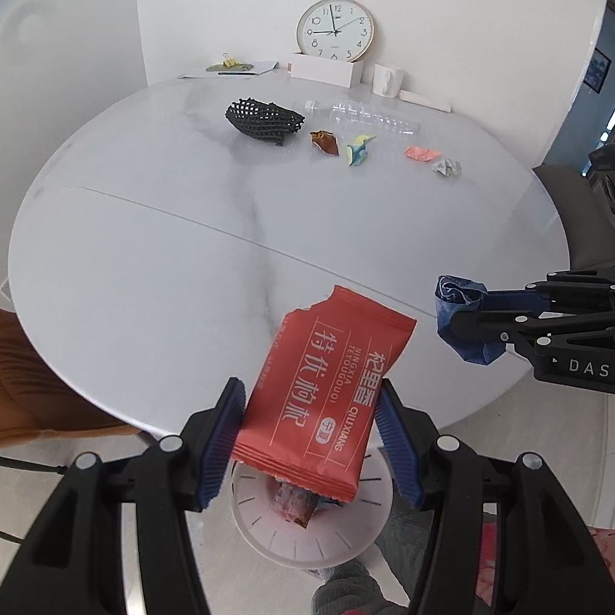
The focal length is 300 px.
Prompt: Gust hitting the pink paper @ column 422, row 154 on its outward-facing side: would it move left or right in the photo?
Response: left

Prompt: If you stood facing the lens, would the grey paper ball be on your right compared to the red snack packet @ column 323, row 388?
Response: no

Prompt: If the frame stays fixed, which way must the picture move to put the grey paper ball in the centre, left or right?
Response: left

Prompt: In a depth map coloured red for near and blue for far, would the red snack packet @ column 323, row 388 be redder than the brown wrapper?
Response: yes

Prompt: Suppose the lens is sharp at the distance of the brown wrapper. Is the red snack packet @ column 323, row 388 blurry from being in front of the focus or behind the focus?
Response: in front of the focus

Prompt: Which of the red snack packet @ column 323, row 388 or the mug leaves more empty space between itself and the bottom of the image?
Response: the mug

